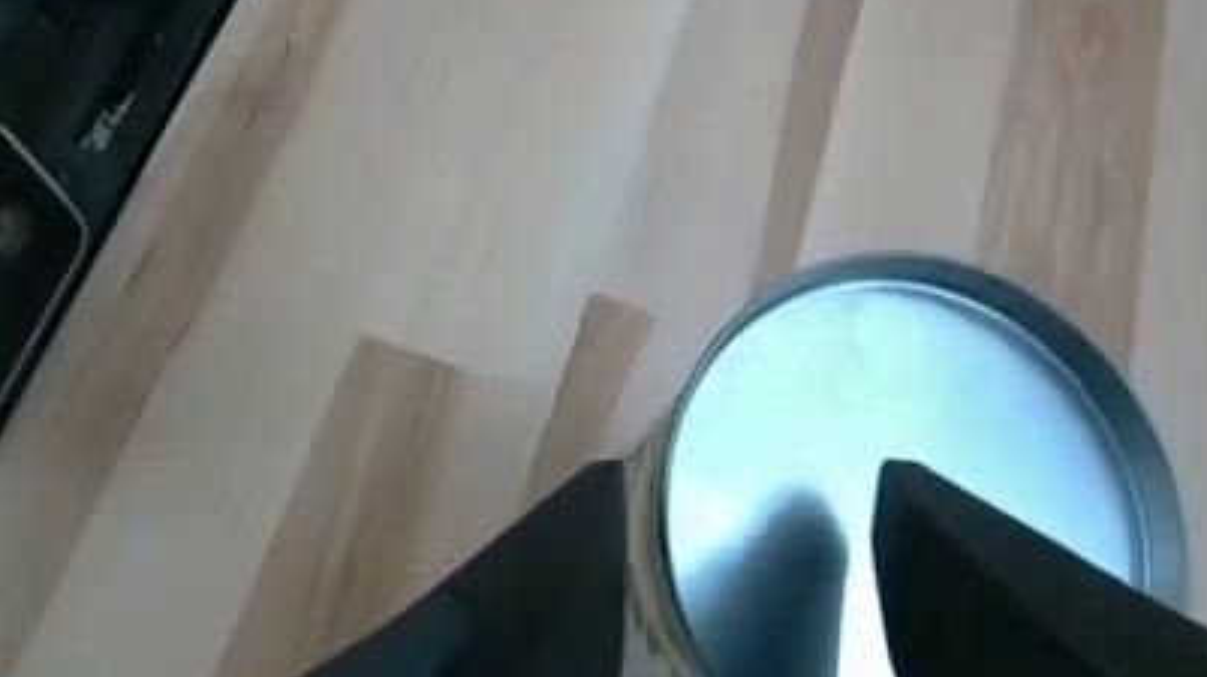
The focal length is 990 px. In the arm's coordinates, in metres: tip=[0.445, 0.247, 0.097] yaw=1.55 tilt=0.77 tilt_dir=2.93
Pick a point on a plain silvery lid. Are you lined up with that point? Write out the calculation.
Plain silvery lid: at (949, 410)
Spot straight below the gripper: (758, 512)
Error right in the picture ~ 0.024 m
Error up in the picture ~ 0.012 m
Picture right, in the arm's axes = (cos(yaw), sin(yaw)) = (cos(1.55), sin(1.55)) = (0.021, 1.000)
Picture up, in the arm's axes = (-sin(yaw), cos(yaw)) = (-1.000, 0.021)
Move = error right * picture right + error up * picture up = 0.024 * (0.021, 1.000) + 0.012 * (-1.000, 0.021) = (-0.011, 0.024) m
New position = tip + move = (0.445, 0.247) + (-0.011, 0.024) = (0.434, 0.271) m
Distance to move = sqrt((-0.011)**2 + 0.024**2) = 0.026 m
Lined up (within 0.02 m)? 0.026 >= 0.02, so no
